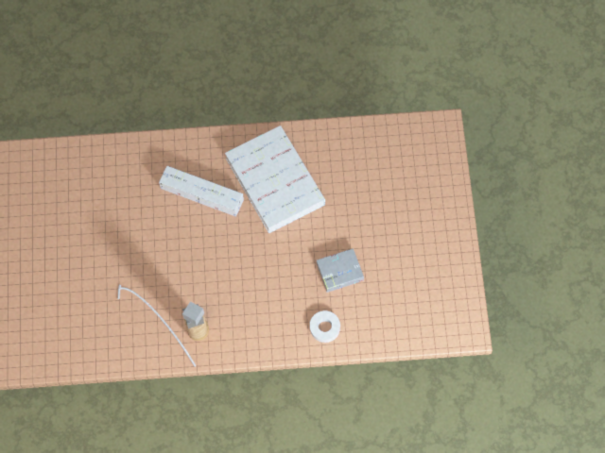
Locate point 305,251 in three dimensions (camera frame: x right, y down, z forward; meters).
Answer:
(0.008, 0.058, 3.216)

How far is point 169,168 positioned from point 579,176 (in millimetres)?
1505

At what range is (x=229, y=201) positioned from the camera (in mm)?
3222

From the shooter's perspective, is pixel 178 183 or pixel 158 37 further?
pixel 158 37

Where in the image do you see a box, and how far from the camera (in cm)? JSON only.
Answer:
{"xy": [339, 270], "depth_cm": 317.0}

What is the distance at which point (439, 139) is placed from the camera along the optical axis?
10.892 ft

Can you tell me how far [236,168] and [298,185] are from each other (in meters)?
0.15

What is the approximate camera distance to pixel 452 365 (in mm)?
4010

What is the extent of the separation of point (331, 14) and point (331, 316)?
1.57 metres

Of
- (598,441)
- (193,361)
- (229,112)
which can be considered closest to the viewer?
(193,361)

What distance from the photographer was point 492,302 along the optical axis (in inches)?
160.65

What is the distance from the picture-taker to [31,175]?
10.807 feet

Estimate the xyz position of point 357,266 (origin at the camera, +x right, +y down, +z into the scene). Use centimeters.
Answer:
(12.6, 9.1, 317.3)

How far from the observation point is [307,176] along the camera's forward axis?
3.25 m

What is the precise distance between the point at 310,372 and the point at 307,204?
91.3 cm

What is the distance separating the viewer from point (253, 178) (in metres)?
3.25

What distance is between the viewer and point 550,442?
3925mm

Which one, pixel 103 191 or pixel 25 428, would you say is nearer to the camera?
pixel 103 191
